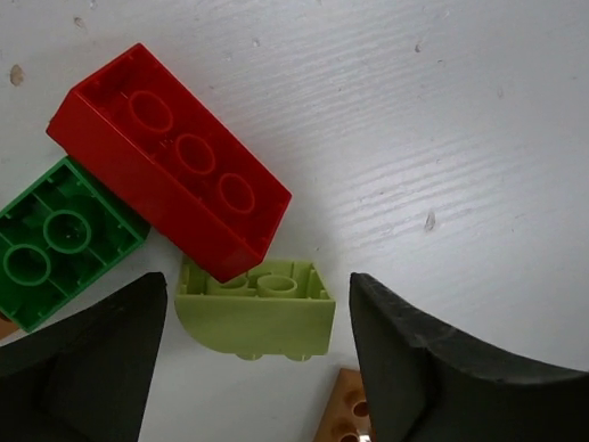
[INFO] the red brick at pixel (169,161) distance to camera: 119 mm
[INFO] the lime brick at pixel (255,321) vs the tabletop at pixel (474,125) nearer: the lime brick
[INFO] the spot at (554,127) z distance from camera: 162 mm
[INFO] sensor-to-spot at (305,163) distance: 151 mm
